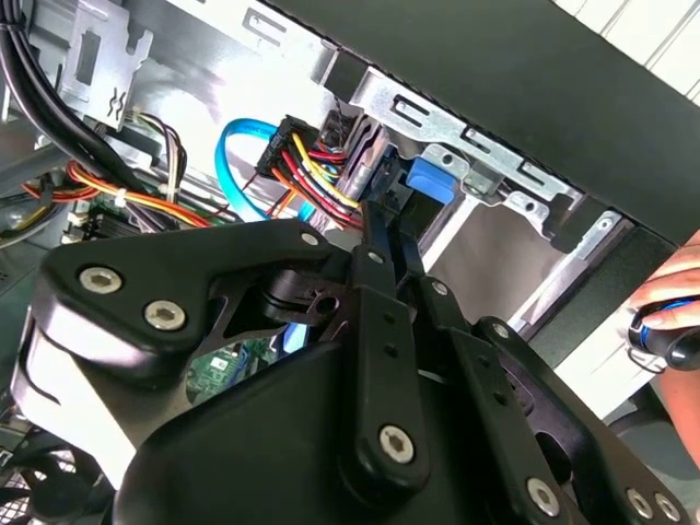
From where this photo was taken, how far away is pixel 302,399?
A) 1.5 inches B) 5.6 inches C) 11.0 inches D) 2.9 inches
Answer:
D
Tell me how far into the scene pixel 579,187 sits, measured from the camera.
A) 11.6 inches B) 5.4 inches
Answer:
B
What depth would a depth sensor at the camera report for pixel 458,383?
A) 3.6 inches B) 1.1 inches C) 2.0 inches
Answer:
A
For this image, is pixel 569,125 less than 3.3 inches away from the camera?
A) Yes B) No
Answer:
B
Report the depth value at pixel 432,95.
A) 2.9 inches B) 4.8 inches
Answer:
B
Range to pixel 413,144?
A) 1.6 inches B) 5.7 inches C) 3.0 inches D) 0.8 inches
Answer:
B
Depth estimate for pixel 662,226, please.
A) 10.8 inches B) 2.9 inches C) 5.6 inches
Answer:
C
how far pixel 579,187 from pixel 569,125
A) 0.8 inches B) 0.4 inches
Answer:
A
